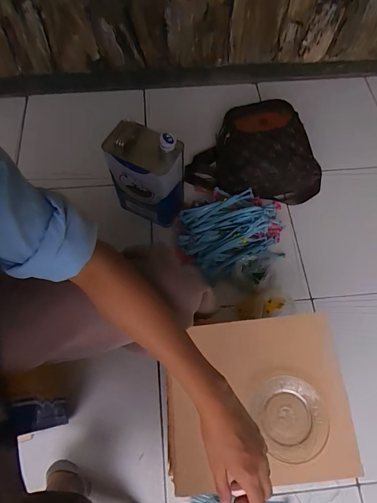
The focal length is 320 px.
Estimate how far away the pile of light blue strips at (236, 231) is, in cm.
85.8
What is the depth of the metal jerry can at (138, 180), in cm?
82.0
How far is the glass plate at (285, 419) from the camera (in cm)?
50.1
